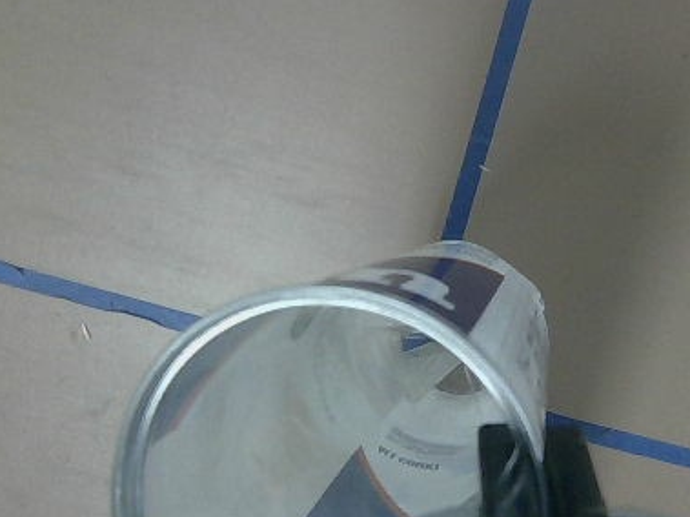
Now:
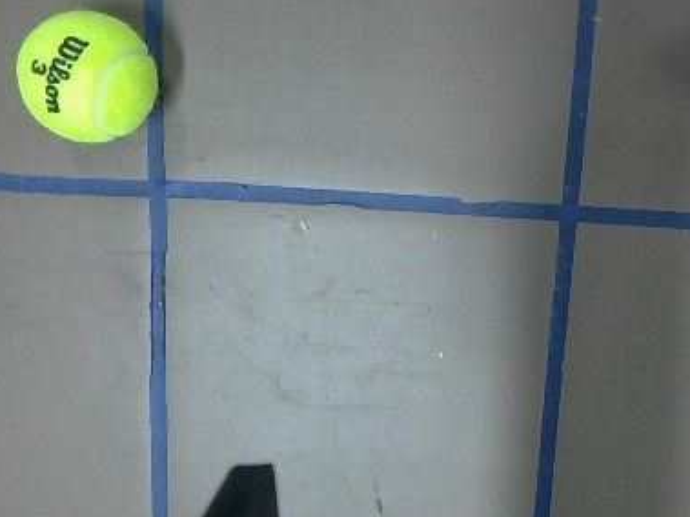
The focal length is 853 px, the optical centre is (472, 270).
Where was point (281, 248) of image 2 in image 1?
[53, 351]
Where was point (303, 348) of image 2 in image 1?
[60, 472]
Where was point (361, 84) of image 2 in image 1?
[186, 181]
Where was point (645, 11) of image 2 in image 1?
[547, 173]
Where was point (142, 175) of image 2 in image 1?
out of view
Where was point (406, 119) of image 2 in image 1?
[234, 234]
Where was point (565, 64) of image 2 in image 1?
[439, 213]
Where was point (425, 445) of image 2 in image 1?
out of view
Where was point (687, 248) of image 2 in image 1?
hidden
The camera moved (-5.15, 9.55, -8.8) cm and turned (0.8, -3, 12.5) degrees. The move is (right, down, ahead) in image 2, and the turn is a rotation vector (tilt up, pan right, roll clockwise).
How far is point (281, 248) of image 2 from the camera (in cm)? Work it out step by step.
In image 1: (53, 351)
Lens distortion: small
Without the rotation = (53, 351) rotated by (-0.8, 3, -12.5) degrees = (134, 443)
Disparity in y = 443 - 248 = 195 px
Pixels from centre = 443 - 270 = 173 px
Depth = (focal length * move down - pixels from centre * move ahead) / disparity = (853 * 9.55 - 173 * (-8.8)) / 195 = (8146.15 - (-1522.4)) / 195 = 9668.55 / 195 = 49.6 cm
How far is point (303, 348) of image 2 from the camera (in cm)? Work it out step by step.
In image 1: (60, 472)
Lens distortion: small
Without the rotation = (60, 472) rotated by (-0.8, 3, -12.5) degrees = (165, 558)
Disparity in y = 558 - 348 = 210 px
Pixels from centre = 558 - 270 = 288 px
Depth = (focal length * move down - pixels from centre * move ahead) / disparity = (853 * 9.55 - 288 * (-8.8)) / 210 = (8146.15 - (-2534.4)) / 210 = 10680.55 / 210 = 50.9 cm
